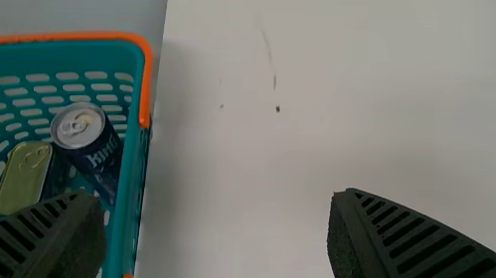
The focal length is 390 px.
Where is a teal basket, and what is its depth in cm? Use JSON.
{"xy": [131, 202], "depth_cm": 30.0}
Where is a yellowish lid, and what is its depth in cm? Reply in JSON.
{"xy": [24, 175], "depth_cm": 48.2}
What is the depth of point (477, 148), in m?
0.371
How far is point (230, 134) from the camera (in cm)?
38.8
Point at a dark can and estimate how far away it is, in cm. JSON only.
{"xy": [87, 143], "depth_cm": 37.2}
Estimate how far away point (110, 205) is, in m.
0.502
